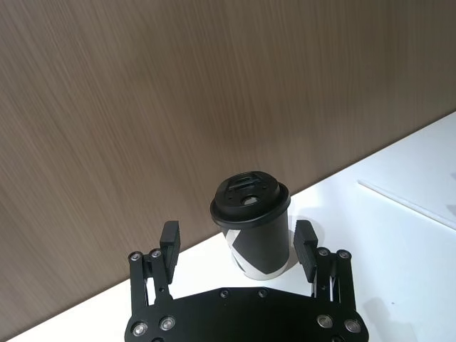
depth of the black cup at (249, 206)
Answer in inches.
11.1

Not the length, the width: how wide is the black cup at (249, 206), in inches?
3.0

What's the biggest dimension of the black cup at (249, 206), in inches?
4.8

